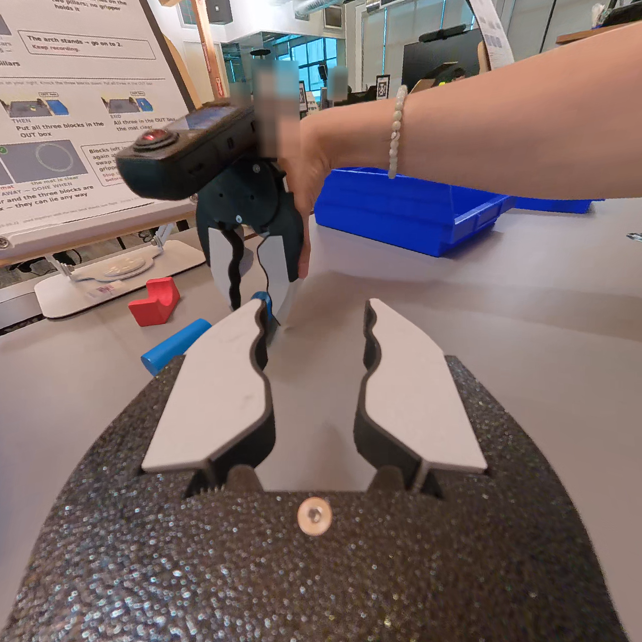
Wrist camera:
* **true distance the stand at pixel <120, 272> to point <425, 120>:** 43.9 centimetres
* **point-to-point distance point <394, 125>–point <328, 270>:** 19.3 centimetres
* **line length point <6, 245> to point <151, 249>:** 25.0 centimetres
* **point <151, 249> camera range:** 50.2 centimetres
